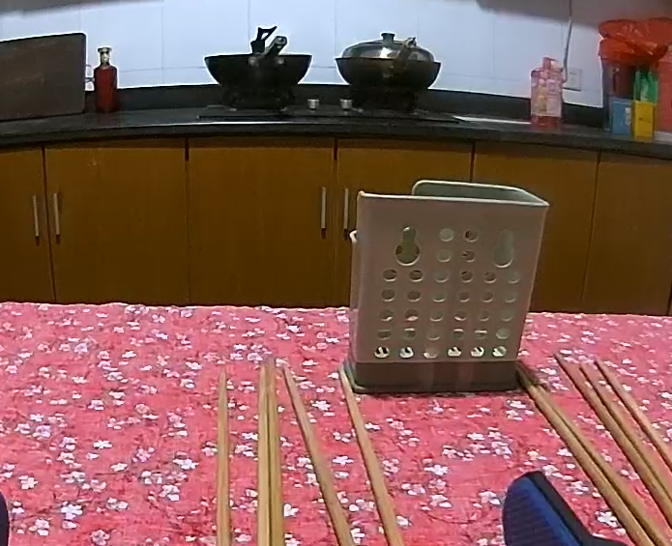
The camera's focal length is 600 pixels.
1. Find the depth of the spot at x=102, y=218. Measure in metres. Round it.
1.45 metres
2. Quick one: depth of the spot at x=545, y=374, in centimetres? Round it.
46 centimetres
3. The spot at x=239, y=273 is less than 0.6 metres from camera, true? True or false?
false
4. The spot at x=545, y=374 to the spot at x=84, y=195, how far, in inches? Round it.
51 inches
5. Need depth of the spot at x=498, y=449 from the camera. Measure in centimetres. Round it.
35 centimetres
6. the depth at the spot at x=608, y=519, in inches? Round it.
11 inches
